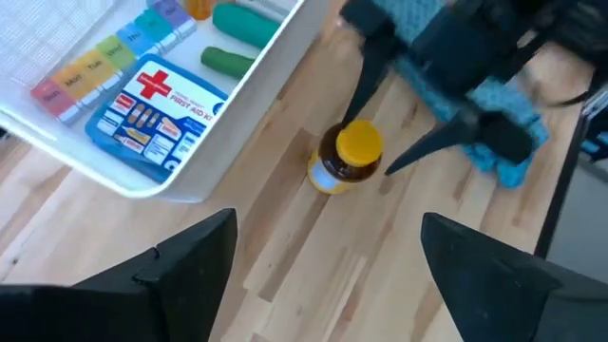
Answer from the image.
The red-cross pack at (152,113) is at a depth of 0.378 m.
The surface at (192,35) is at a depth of 0.448 m.
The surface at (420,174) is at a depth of 0.467 m.
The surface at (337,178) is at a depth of 0.345 m.
